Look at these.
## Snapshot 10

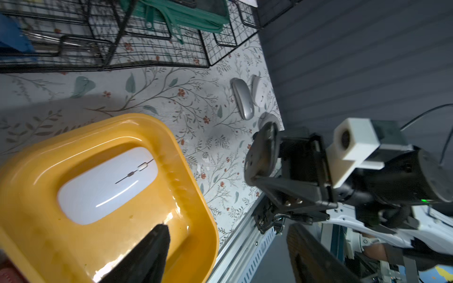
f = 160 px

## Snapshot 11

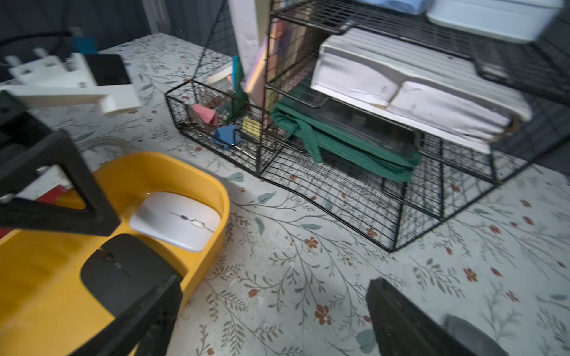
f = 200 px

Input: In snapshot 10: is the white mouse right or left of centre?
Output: left
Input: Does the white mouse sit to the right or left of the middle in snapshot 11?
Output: left
